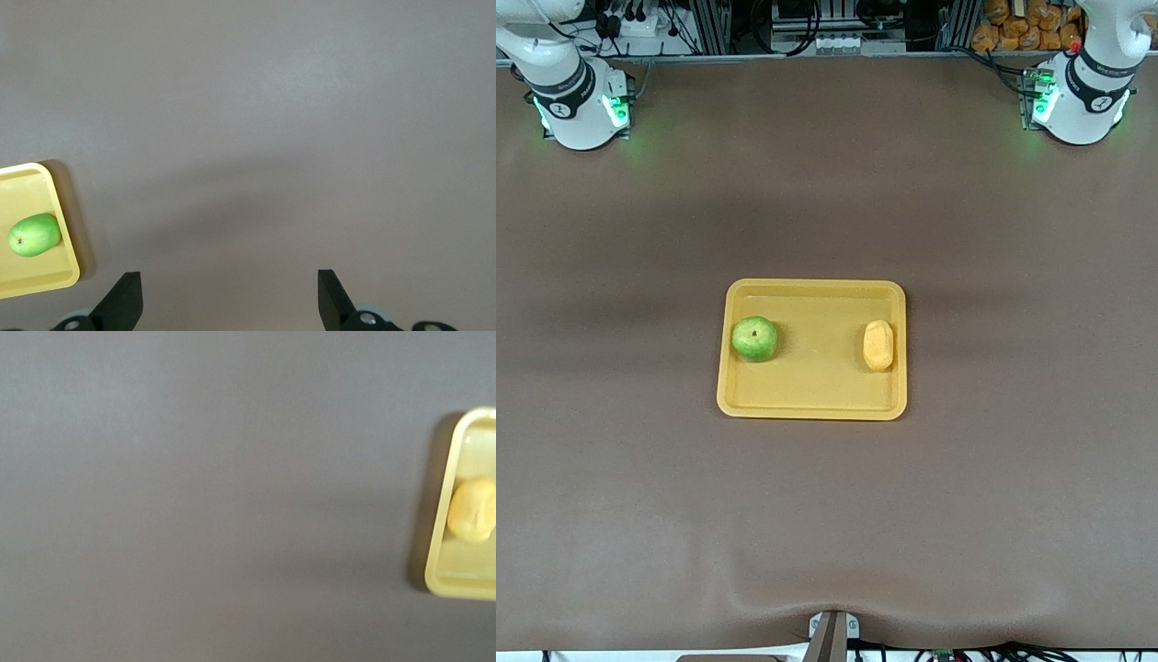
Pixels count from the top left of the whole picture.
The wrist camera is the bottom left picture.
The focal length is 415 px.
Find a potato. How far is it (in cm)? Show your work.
Location: (476, 507)
Opposite edges: (468, 542), (479, 477)
Apparent size = sqrt((479 - 468)**2 + (542 - 477)**2) = 66 px
True size ~ 9.0 cm
Depth = focal length * true size / apparent size = 415 * 9.0 / 66 = 56.6 cm
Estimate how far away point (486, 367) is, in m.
0.543
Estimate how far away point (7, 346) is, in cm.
55.5
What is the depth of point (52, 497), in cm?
59.9
